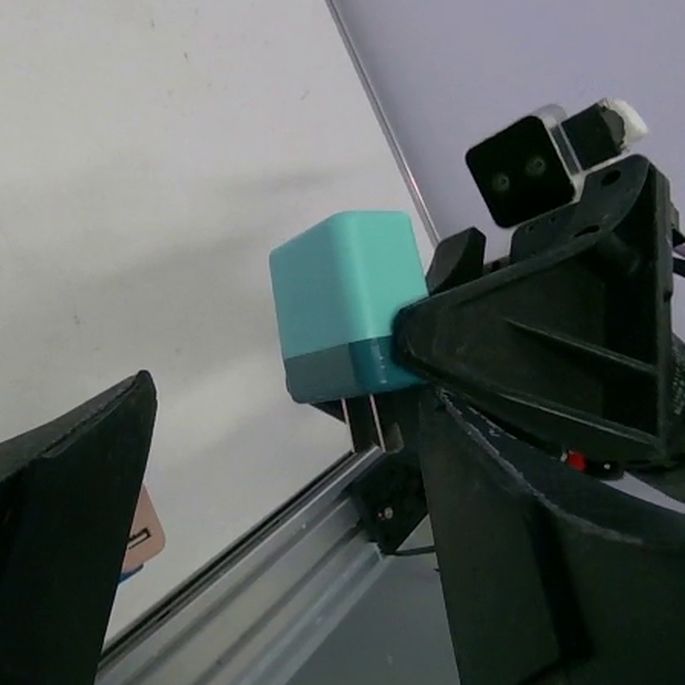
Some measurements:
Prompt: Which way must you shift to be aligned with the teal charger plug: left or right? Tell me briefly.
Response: Right.

